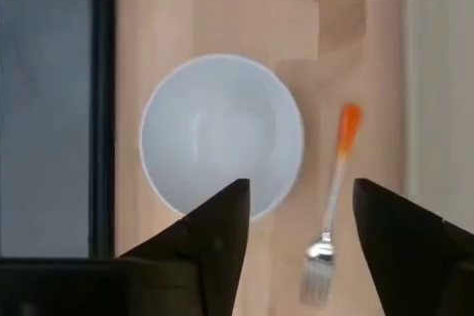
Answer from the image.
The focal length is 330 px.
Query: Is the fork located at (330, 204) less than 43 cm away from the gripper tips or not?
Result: yes
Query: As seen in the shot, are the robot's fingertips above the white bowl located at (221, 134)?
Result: no
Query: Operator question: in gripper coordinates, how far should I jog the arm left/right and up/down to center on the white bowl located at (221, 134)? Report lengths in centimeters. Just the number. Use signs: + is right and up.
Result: [-6.8, -6.2]
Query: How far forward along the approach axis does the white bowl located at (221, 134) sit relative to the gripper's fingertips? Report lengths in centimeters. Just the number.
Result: 23.5
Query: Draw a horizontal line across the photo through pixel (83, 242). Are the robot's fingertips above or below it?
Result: above
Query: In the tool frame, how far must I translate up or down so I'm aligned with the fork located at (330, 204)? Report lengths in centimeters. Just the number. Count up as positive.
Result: -11.9
